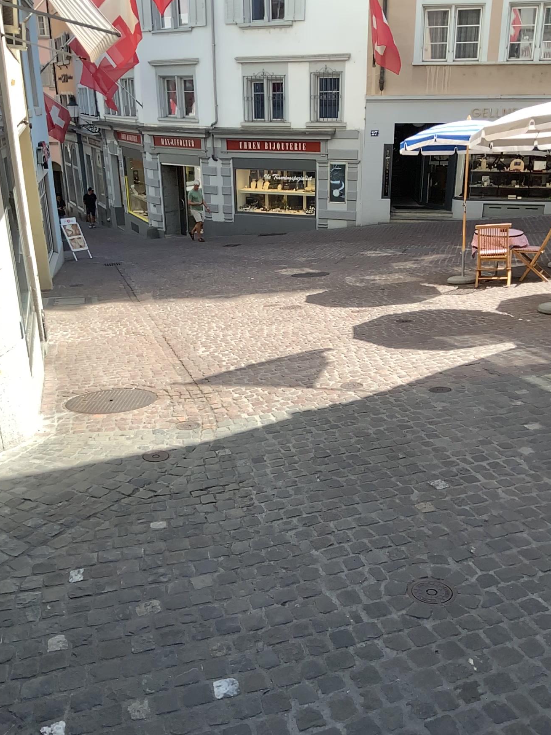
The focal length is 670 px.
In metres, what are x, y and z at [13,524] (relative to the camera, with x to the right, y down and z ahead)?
(-1.29, 0.77, 3.36)

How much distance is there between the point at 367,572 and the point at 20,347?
8.97 feet

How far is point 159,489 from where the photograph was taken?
3.71 m

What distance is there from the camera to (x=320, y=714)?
2.12m

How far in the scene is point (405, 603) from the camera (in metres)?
2.61

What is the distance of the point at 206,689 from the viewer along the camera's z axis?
2.26m

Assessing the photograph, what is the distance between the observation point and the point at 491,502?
335 centimetres

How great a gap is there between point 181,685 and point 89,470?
1.90 meters

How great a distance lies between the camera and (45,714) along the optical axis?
2.20 meters

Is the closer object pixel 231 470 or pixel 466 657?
pixel 466 657

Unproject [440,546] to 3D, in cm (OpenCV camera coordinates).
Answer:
(73, 80, 299)

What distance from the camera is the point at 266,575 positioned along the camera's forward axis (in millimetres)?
2875

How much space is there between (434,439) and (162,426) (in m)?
1.83

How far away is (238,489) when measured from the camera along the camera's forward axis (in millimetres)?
3683

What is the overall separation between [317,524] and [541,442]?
1.63 m

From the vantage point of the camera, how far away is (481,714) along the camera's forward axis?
2065 mm

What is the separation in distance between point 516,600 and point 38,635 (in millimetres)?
1814

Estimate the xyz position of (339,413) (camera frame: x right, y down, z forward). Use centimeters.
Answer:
(45, 33, 473)

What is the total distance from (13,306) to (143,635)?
2504 millimetres
